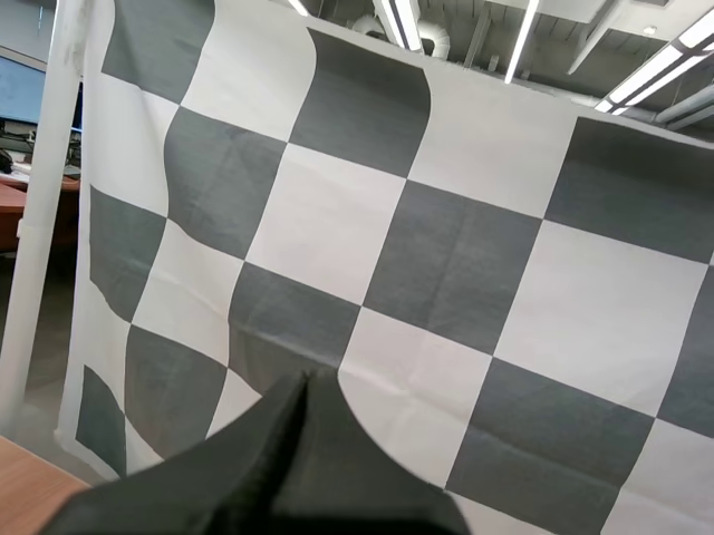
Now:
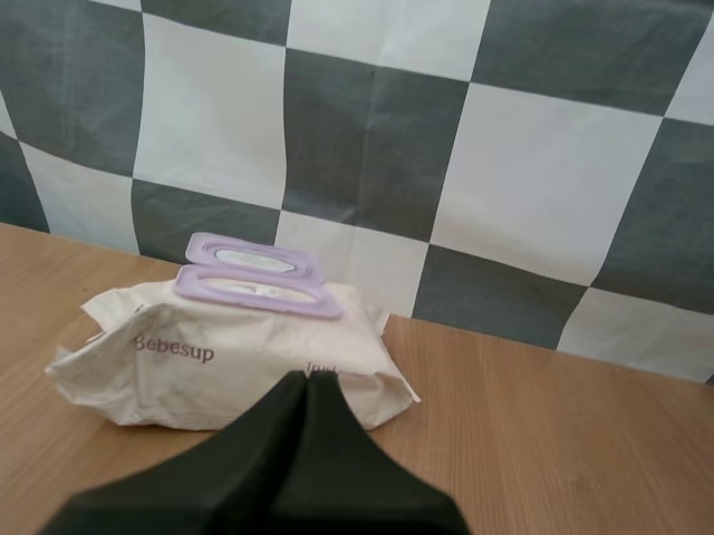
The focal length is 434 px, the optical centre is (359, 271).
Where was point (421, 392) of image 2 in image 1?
out of view
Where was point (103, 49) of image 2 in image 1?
[195, 383]
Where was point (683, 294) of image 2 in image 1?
out of view
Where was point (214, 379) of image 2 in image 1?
out of view
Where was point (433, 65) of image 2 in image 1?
[420, 464]
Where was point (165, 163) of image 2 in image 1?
hidden
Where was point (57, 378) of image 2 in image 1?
out of view
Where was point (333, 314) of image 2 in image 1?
out of view
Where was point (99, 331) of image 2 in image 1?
out of view
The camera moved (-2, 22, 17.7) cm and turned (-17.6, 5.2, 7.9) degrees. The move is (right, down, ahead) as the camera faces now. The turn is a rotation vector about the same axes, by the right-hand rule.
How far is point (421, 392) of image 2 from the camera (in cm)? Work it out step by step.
Match in image 1: out of view, so can't triangulate
Depth ≈ 35.8 cm
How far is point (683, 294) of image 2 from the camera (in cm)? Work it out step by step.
Match in image 1: out of view, so can't triangulate
Depth ≈ 39.4 cm
